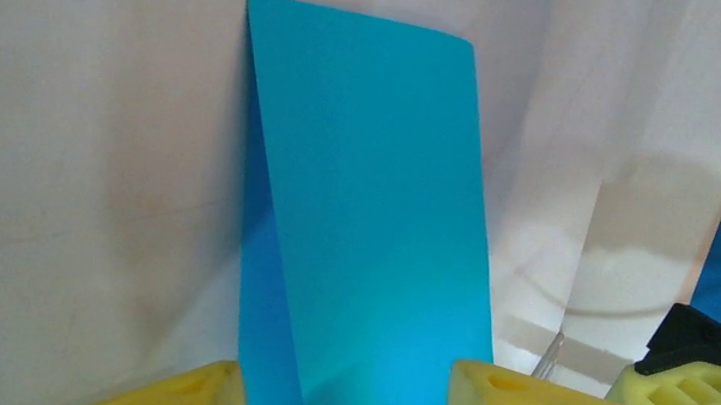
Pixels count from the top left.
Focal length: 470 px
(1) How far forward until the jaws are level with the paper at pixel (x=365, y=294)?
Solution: 2.3 cm
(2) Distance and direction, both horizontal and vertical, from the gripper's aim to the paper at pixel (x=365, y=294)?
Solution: right by 0.5 cm, then up by 0.5 cm
